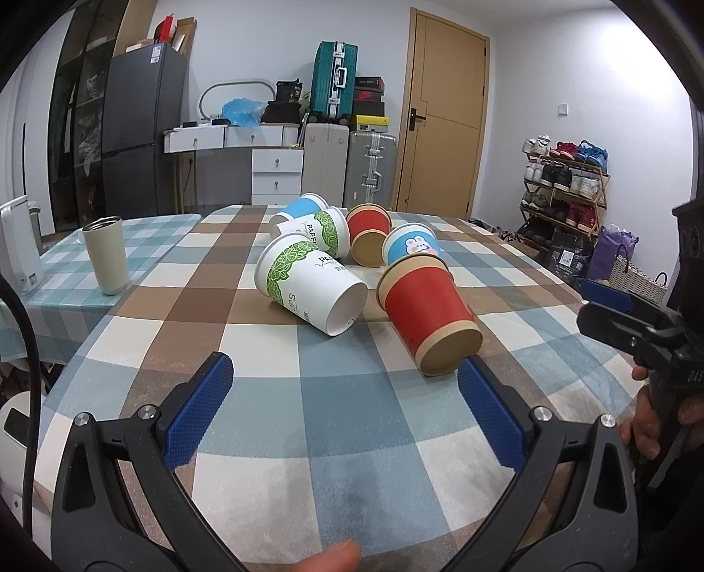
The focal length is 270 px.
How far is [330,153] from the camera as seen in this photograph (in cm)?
172.4

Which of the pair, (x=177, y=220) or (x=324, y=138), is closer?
(x=177, y=220)

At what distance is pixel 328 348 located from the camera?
0.23m

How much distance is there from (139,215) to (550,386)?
229.0cm

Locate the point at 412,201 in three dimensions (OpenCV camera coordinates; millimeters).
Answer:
(683, -773, 2586)

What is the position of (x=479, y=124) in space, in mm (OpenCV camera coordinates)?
(1493, -1703, 2373)

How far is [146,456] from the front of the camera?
0.04m

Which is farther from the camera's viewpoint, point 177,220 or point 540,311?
point 177,220

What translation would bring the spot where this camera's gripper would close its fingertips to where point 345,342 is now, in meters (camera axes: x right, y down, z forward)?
(0.001, 0.021, 0.103)

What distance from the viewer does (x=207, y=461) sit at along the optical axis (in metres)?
0.12

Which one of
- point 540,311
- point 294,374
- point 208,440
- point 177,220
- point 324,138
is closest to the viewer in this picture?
point 208,440

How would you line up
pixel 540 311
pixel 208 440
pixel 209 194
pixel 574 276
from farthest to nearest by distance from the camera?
pixel 209 194, pixel 574 276, pixel 540 311, pixel 208 440

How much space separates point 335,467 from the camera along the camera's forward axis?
5.09 inches

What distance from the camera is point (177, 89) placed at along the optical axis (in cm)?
147.0

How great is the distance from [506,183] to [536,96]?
3.305ft

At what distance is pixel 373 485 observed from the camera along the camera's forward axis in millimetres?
119

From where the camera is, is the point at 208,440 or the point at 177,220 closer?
the point at 208,440

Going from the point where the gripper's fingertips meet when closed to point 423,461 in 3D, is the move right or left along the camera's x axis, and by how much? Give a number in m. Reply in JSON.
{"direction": "right", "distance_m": 0.049}

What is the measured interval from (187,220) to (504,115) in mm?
3024

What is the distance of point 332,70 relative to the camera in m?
1.49

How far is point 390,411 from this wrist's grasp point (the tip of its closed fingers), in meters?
0.08

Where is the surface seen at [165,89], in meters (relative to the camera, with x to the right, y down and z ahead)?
(-1.312, -1.384, 1.286)

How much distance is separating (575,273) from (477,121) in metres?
2.06

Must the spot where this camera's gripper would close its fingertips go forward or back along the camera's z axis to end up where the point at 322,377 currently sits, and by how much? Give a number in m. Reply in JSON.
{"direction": "forward", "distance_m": 0.064}

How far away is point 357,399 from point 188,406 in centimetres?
13.4

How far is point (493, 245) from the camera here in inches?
21.47

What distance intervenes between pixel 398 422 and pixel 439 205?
2.83 meters
